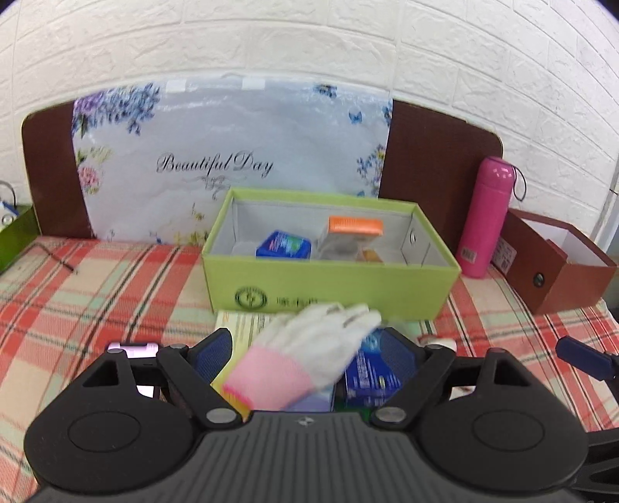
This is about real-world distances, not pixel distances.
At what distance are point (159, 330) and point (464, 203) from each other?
0.49 meters

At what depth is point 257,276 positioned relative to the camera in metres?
0.28

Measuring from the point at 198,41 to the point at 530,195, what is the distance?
0.64m

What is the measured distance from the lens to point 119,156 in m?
0.35

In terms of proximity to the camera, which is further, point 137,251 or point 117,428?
point 137,251

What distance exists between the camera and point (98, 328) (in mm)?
273

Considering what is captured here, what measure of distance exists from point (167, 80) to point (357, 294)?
0.38m

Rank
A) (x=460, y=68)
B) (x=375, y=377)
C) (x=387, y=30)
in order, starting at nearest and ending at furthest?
(x=375, y=377) → (x=387, y=30) → (x=460, y=68)

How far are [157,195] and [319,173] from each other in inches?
9.78

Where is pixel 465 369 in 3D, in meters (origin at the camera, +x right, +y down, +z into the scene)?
(0.056, 0.038, 0.084)

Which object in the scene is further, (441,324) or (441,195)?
(441,195)

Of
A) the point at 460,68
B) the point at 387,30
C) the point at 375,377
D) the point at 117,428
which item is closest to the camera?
the point at 117,428

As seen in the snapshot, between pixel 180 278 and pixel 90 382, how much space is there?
318mm

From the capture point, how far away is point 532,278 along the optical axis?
365 millimetres

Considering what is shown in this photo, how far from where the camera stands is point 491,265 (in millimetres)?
469

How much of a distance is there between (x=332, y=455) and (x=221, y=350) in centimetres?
8.4

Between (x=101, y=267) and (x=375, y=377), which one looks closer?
(x=375, y=377)

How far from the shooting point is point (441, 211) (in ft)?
1.42

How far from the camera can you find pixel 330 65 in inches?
12.73

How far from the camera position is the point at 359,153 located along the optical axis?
0.38 meters

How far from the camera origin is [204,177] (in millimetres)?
384

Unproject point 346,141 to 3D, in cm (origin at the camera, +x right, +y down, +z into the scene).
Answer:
(5.5, -16.4, 36.5)

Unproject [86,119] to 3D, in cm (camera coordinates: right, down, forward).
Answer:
(-33.8, -21.9, 30.5)
